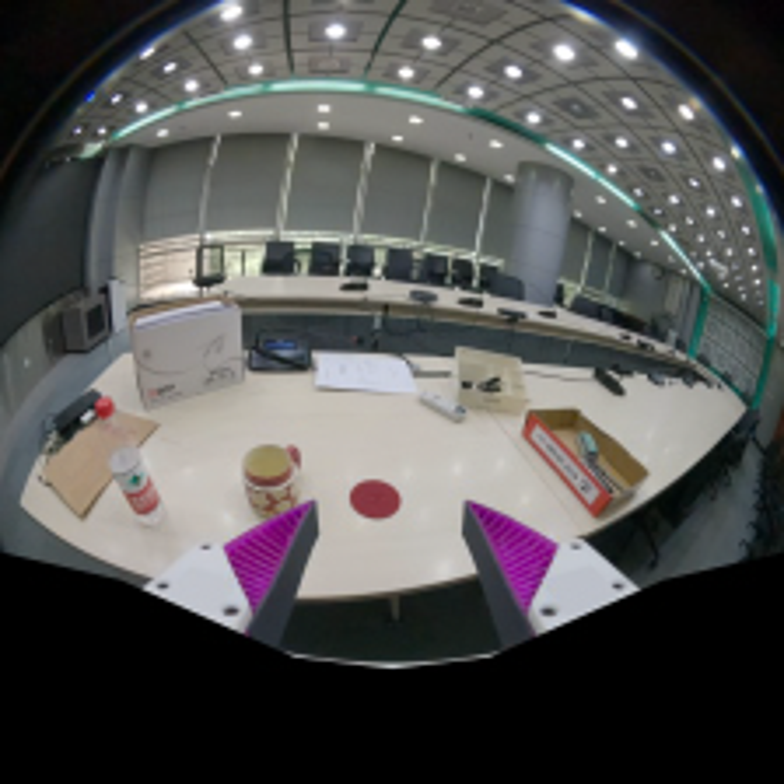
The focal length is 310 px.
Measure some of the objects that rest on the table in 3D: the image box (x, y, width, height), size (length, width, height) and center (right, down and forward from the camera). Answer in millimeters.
- patterned ceramic mug: [242, 444, 59, 74]; [101, 85, 93]; [-190, 145, 454] mm

